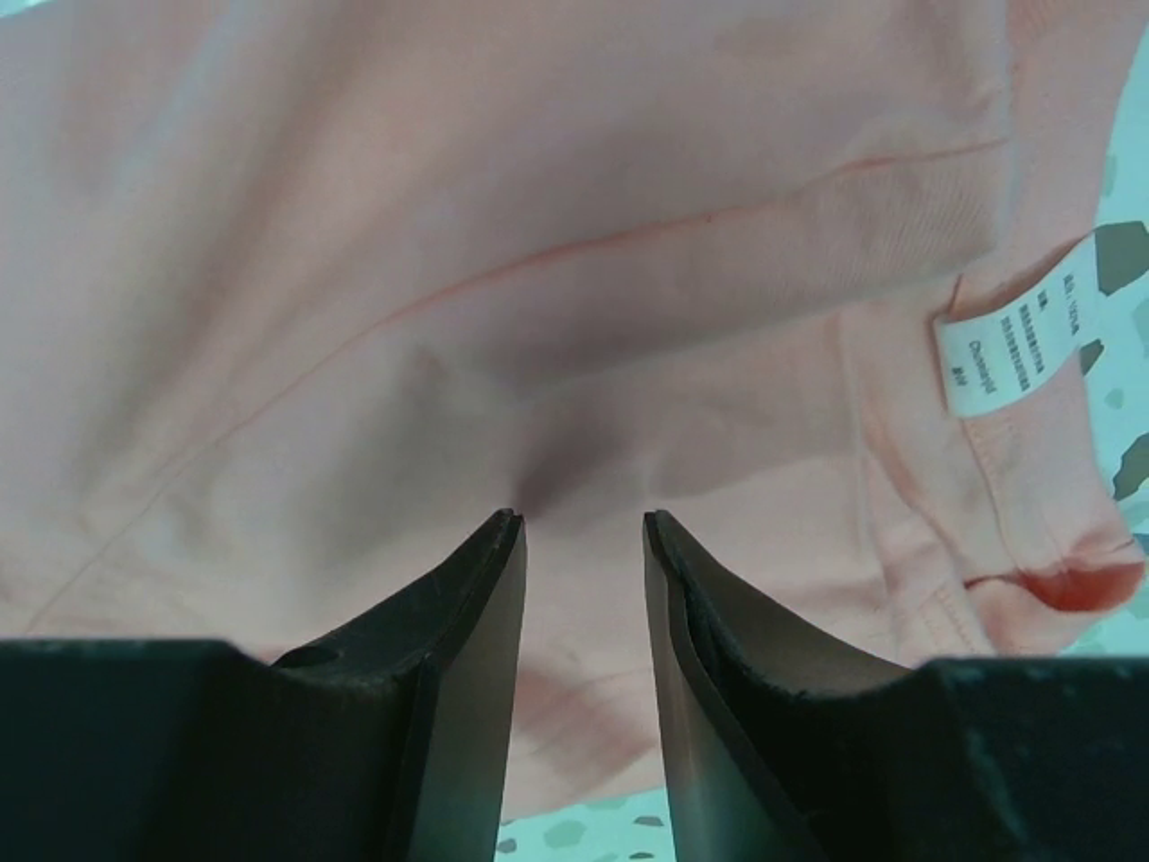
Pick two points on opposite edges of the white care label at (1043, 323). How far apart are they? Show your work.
Real span ≈ 3.5 cm
Edges: (945, 378), (1097, 294)
Span in the image = sqrt((1097 - 945)^2 + (378 - 294)^2) = 174 px
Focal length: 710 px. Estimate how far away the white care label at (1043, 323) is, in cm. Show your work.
Depth = focal length * real span / span in the image = 710 * 3.5 / 174 = 14.3 cm
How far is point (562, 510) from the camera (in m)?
0.165
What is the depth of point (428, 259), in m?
0.121
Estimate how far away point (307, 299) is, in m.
0.124
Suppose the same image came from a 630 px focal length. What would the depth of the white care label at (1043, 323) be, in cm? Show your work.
Depth = focal length * real span / span in the image = 630 * 3.5 / 174 = 12.7 cm
